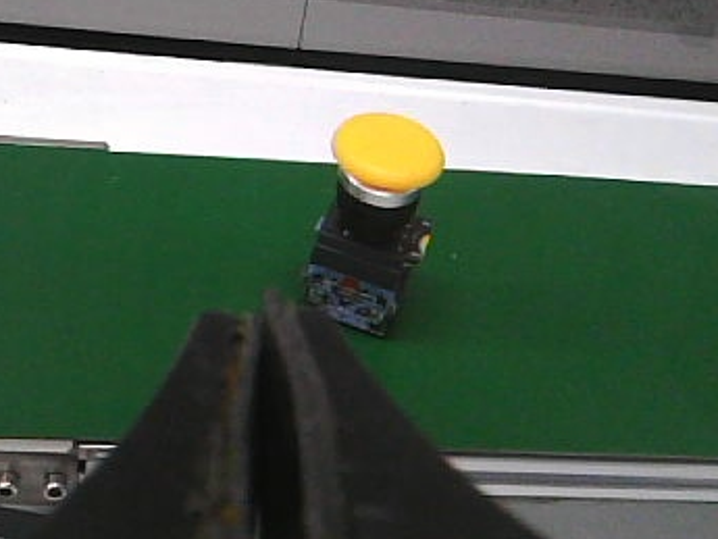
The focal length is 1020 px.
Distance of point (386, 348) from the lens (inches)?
The camera is 14.8 in from point (386, 348).
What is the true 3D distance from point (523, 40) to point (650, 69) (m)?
Best guess: 0.088 m.
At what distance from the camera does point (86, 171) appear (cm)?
41.5 cm or so.
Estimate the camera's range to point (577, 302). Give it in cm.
It's 41.1 cm away.
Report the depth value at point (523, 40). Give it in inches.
Roughly 25.0 in from the viewpoint.
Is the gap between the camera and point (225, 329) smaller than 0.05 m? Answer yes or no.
no
